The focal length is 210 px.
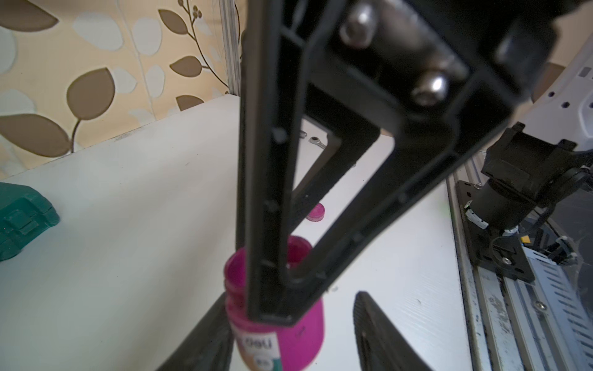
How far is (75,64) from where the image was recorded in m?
0.41

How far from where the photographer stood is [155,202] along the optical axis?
13.01 inches

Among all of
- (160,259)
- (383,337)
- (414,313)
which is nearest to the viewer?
(383,337)

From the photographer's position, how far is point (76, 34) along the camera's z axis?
0.40 meters

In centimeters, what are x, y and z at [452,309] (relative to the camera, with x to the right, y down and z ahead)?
(18.3, 13.7, 24.1)

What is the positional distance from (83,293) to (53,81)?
0.40 m

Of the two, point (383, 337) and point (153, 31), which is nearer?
point (383, 337)

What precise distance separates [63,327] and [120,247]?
3.39 inches

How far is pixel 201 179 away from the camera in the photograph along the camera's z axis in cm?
38.1

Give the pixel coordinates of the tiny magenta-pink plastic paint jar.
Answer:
(288, 330)

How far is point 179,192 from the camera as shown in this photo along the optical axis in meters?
0.35

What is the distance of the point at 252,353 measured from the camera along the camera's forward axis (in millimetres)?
68

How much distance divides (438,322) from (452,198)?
0.794 ft

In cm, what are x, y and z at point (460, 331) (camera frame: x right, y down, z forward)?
(17.9, 15.1, 22.4)

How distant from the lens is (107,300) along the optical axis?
22.2 centimetres

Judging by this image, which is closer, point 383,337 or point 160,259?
point 383,337

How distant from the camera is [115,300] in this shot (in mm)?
222

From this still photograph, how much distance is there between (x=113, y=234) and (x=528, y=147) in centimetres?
56.0
